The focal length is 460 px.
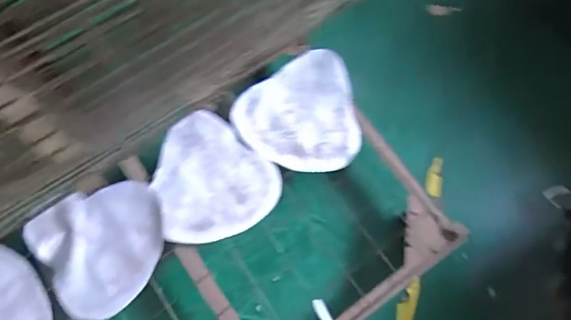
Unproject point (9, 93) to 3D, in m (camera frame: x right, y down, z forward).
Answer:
(-0.247, -0.060, 0.411)

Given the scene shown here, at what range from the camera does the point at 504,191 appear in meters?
1.39

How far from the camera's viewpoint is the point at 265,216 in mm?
1195

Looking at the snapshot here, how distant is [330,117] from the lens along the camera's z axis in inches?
49.79

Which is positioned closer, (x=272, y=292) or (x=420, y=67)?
(x=272, y=292)

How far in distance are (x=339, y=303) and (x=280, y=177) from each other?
345mm

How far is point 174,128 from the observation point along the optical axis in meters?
1.23

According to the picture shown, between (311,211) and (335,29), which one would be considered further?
(335,29)

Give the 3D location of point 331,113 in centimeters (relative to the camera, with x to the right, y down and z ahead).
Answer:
(12.5, -12.7, 126.8)

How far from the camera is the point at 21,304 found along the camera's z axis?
110.6 centimetres

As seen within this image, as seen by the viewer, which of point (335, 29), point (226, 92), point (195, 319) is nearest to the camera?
point (195, 319)

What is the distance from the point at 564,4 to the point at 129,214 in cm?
145.6

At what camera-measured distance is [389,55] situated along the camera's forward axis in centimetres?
147.6

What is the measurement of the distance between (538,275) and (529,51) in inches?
29.49

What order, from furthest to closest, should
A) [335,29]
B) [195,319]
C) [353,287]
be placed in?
[335,29], [195,319], [353,287]

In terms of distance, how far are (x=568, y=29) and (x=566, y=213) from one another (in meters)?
0.61

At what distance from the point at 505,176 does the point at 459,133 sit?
0.601ft

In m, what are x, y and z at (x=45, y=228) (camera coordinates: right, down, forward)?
(-0.601, 0.173, 1.151)

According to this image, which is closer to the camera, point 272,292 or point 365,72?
point 272,292

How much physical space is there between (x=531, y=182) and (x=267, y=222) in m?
0.78

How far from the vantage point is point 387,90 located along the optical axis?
4.937 ft

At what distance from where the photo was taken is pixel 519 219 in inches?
53.70

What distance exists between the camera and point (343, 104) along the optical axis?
127.0 cm
